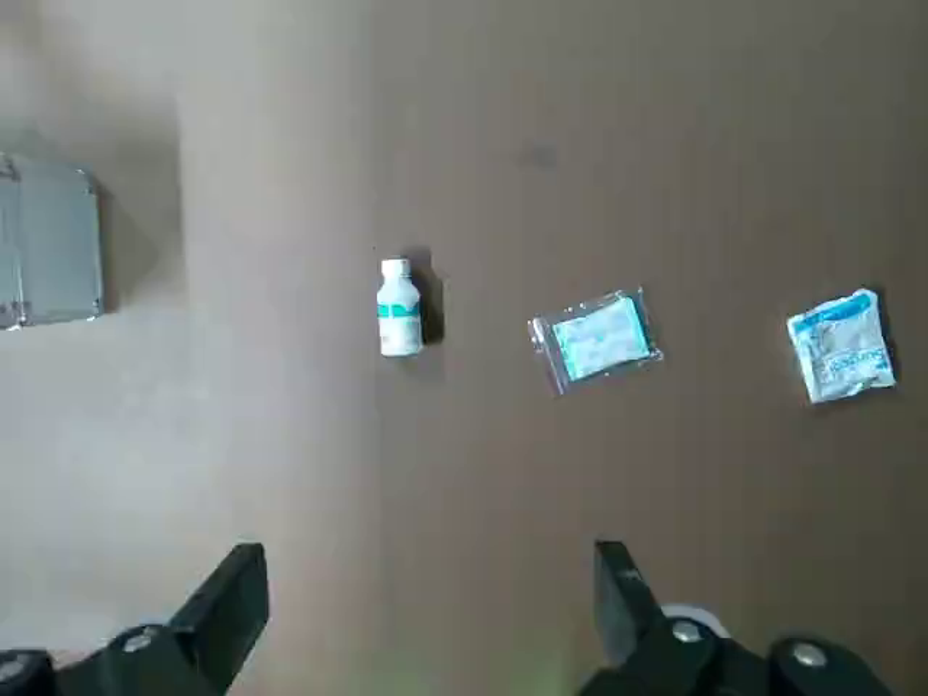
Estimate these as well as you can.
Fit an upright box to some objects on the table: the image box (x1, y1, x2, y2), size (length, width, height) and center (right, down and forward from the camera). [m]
white plastic bottle: [377, 258, 423, 357]; [0.097, 0.042, 0.045]; [-0.066, -0.045, 0.597] m

